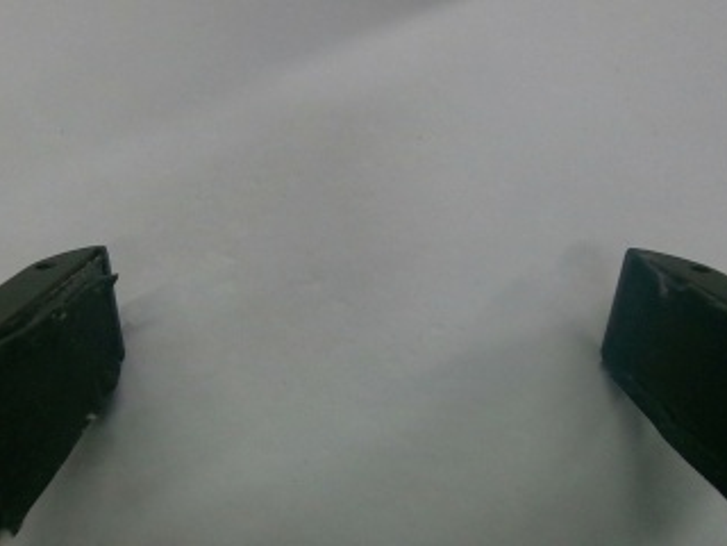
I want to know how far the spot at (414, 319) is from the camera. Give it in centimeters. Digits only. 10.3
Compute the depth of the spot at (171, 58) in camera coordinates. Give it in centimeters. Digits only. 12.4
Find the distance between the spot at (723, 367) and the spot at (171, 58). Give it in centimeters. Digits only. 13.1
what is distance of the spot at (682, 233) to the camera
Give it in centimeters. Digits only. 11.5
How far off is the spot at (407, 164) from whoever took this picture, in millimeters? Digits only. 117
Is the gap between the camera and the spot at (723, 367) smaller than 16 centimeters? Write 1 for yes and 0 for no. 1
